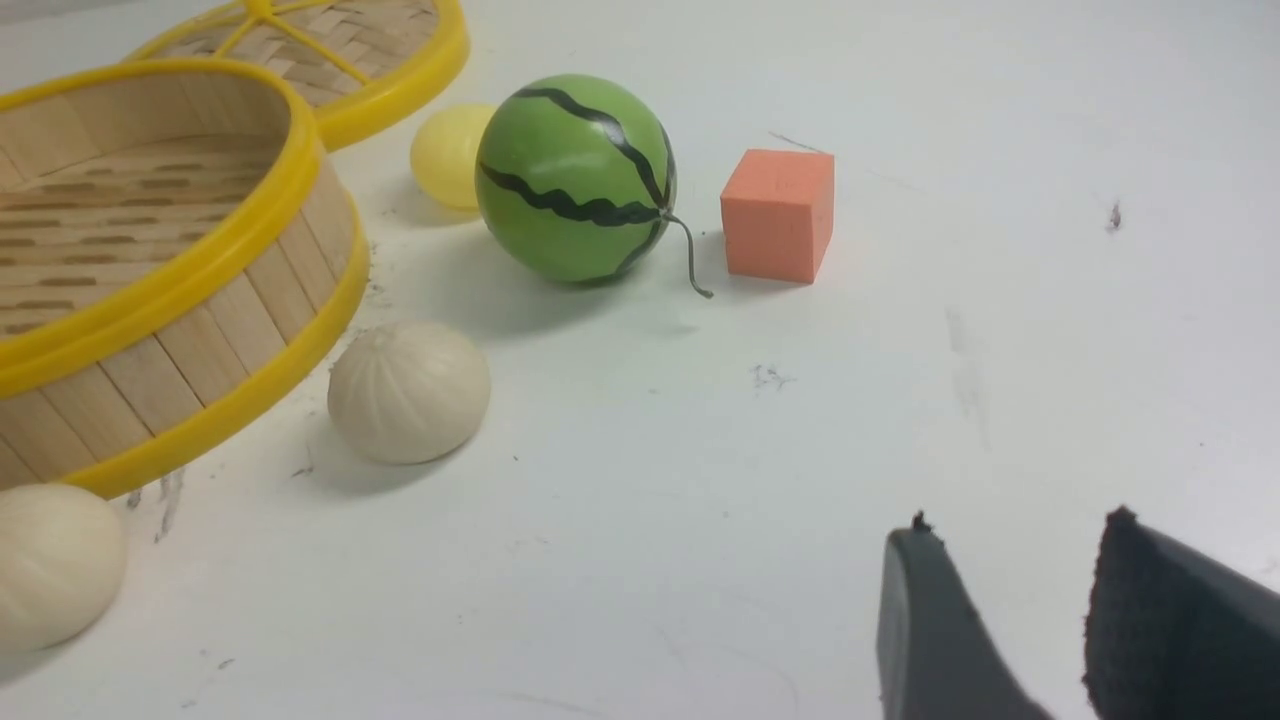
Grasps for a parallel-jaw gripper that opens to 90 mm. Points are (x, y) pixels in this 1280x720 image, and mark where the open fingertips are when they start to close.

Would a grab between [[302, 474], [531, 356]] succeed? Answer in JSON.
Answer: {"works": true}

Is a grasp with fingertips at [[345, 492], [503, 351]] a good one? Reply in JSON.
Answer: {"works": true}

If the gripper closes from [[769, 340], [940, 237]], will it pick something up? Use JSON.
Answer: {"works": false, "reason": "misses"}

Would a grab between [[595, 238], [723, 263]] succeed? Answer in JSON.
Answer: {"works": false, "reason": "finger_hits_object"}

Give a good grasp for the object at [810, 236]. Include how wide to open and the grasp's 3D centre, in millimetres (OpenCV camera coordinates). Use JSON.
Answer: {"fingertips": [[714, 226], [854, 246]], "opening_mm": 58, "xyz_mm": [48, -55, 357]}

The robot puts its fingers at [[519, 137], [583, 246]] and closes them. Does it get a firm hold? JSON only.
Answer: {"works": true}

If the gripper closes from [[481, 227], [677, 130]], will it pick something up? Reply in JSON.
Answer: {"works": true}

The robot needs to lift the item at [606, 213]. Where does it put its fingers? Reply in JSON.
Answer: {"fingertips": [[461, 205], [691, 151]]}

